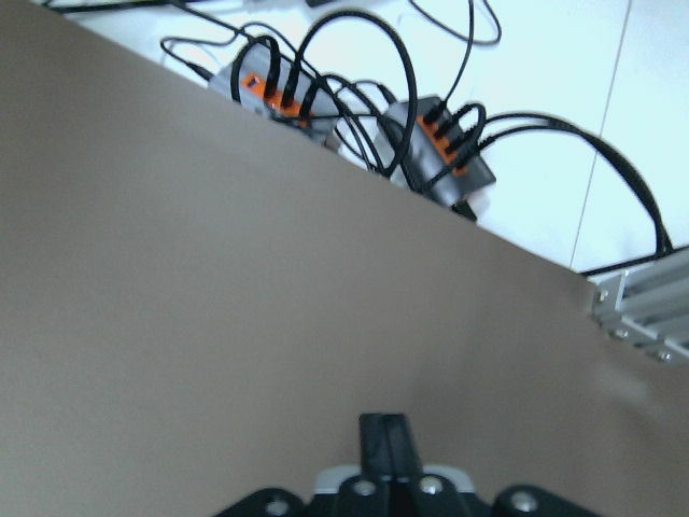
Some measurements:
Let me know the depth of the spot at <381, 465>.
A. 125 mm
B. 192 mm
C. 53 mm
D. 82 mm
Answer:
A
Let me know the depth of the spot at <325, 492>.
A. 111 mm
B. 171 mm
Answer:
A
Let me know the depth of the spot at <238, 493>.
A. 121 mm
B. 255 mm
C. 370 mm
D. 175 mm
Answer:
D
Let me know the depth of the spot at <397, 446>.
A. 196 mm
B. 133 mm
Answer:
B
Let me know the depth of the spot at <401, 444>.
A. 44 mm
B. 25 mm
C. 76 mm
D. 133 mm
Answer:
D
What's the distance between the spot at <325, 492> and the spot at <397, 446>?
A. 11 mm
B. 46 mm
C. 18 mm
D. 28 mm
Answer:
D
